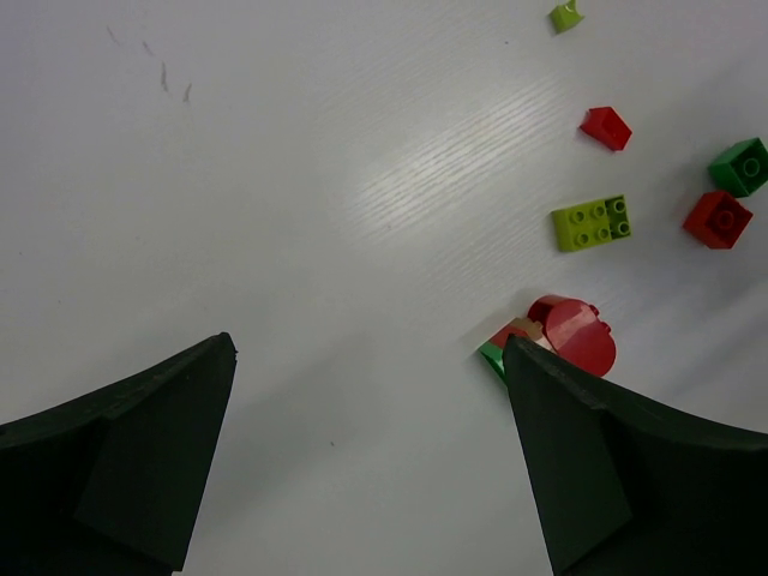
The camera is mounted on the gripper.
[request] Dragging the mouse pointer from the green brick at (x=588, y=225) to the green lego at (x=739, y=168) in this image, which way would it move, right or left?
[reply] Right
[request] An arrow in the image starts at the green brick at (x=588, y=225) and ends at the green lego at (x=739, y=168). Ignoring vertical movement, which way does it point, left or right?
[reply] Right
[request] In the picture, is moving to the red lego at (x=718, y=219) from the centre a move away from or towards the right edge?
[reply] Towards
